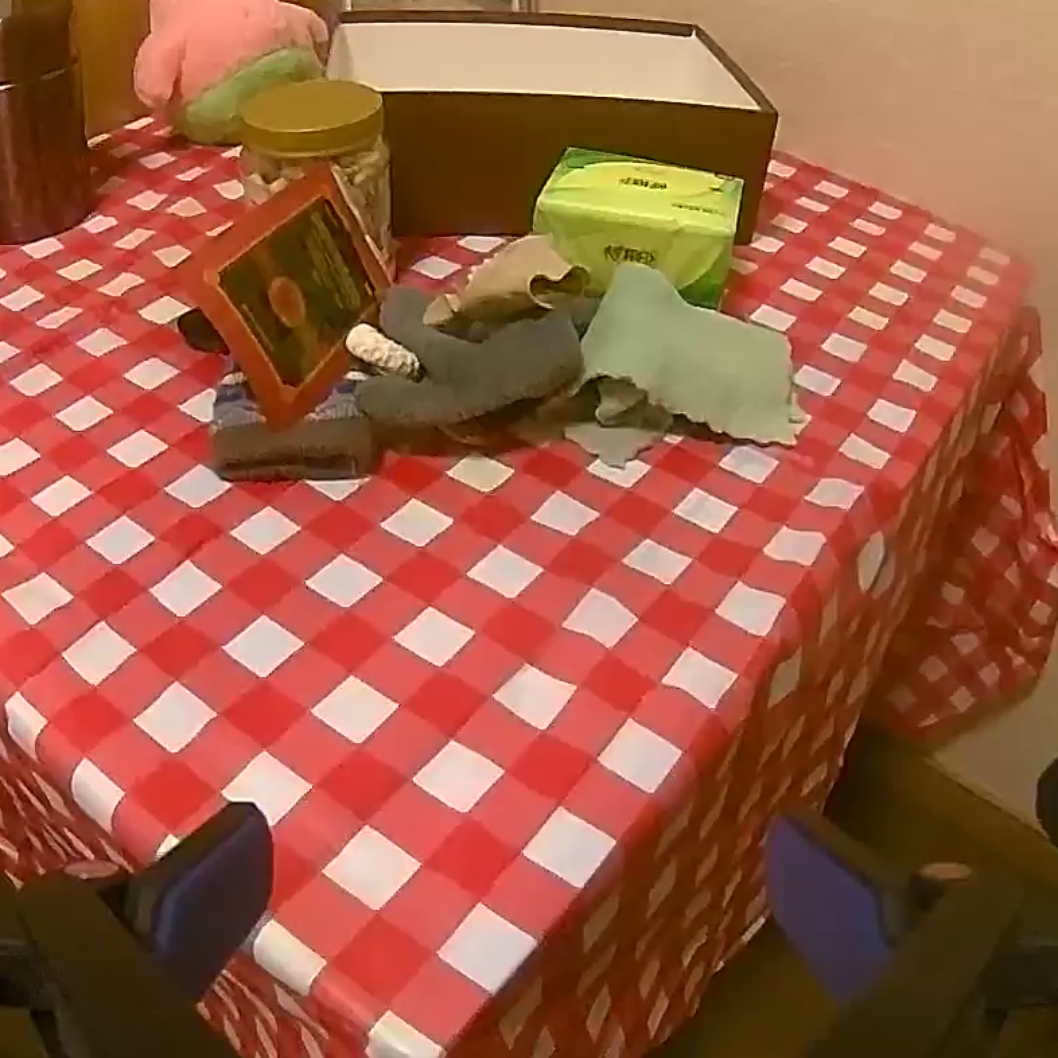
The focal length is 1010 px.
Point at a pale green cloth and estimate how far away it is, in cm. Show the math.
Pixel: (701, 360)
Edge pixels: (595, 314), (796, 397)
Size in pixels = sqrt((796 - 595)^2 + (397 - 314)^2) = 217 px
Real size ≈ 13.1 cm
Depth = focal length * real size / size in pixels = 1010 * 13.1 / 217 = 61.0 cm
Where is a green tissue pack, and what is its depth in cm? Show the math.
Pixel: (641, 218)
Edge pixels: (534, 209), (733, 243)
Size in pixels = sqrt((733 - 534)^2 + (243 - 209)^2) = 202 px
Real size ≈ 13.1 cm
Depth = focal length * real size / size in pixels = 1010 * 13.1 / 202 = 65.5 cm
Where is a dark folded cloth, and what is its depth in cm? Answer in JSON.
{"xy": [290, 447], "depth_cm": 51.3}
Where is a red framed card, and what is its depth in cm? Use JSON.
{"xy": [290, 292], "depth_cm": 53.2}
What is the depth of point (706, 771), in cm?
42.8
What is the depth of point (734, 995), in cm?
106.2
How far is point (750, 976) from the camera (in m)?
1.077
